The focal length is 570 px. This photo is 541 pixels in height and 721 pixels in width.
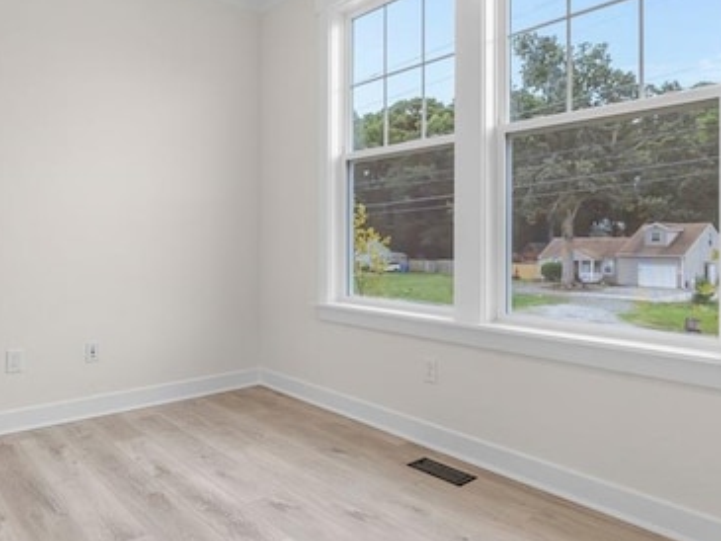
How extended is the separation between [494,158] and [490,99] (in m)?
0.28

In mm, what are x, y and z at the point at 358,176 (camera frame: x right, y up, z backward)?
(-26, 596, -3601)

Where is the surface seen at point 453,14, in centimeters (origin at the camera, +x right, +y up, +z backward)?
(47, 132, -294)

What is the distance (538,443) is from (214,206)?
8.24ft

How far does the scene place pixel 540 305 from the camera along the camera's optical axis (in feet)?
8.89

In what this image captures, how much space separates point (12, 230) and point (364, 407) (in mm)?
2232

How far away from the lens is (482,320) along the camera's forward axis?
2800 millimetres

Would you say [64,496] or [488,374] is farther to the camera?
[488,374]

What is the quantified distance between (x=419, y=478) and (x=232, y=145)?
2.55 m

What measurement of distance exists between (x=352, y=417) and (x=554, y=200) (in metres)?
1.71

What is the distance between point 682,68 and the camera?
222cm

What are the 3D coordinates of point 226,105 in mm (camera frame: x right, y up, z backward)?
(-960, 1168, -3911)

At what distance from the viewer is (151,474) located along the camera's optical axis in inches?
101

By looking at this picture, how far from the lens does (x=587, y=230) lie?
2540mm

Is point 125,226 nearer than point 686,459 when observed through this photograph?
No

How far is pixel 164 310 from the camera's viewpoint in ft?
12.0

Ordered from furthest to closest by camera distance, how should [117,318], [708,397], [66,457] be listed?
[117,318], [66,457], [708,397]

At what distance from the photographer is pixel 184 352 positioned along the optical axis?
12.3 feet

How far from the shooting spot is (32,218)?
9.96 feet

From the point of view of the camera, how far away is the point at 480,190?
2.77 meters

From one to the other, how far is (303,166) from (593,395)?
2.25 m

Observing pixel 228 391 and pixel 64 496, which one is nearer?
pixel 64 496

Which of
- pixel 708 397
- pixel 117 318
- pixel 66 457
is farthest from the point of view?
pixel 117 318
